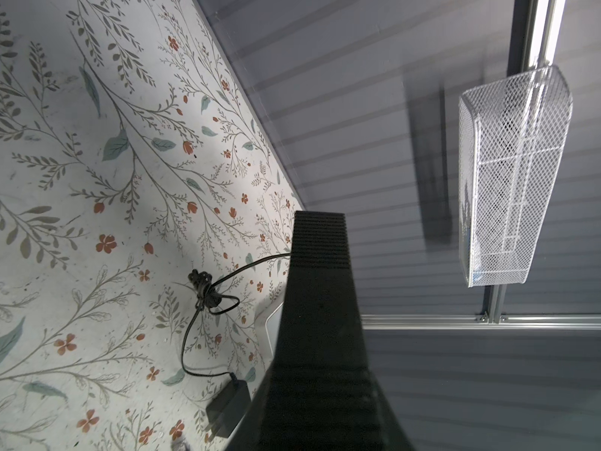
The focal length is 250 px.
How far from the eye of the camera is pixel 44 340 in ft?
0.663

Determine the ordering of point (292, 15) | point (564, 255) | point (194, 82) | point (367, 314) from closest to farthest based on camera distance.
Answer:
point (194, 82), point (292, 15), point (564, 255), point (367, 314)

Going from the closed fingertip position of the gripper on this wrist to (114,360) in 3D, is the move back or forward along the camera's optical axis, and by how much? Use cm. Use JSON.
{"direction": "forward", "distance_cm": 14.6}

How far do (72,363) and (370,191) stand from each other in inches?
21.73

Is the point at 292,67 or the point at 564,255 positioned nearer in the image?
the point at 292,67

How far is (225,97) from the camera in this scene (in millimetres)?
422

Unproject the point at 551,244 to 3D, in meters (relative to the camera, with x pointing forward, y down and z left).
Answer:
(0.570, 0.042, -0.610)

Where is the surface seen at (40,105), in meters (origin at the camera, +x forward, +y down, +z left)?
(0.219, -0.090, 0.208)

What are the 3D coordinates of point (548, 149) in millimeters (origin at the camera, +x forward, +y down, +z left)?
(318, -96, -336)

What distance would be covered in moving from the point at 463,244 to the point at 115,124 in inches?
24.53

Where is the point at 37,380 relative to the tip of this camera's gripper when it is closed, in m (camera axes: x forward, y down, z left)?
(0.103, 0.054, 0.195)

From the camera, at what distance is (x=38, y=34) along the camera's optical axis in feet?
0.737

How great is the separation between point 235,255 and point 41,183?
22.2 centimetres

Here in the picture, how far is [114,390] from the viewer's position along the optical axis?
0.776 ft

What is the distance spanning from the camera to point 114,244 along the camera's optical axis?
9.93 inches

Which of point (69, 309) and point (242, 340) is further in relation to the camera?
point (242, 340)

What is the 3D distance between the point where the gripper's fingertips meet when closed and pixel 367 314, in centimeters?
99.6

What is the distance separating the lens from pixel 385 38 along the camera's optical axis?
15.44 inches

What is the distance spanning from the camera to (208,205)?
36.2 cm

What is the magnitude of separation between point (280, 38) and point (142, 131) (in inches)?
11.04

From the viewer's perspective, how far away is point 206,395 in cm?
31.9

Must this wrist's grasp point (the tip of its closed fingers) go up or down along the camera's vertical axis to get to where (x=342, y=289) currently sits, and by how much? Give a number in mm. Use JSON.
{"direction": "up", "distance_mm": 31}

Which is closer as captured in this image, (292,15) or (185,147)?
(185,147)

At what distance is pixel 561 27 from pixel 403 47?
0.687 ft

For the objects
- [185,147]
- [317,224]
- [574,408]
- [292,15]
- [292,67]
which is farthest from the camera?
[574,408]

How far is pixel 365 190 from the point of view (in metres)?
0.601

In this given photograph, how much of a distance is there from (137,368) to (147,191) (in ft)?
0.549
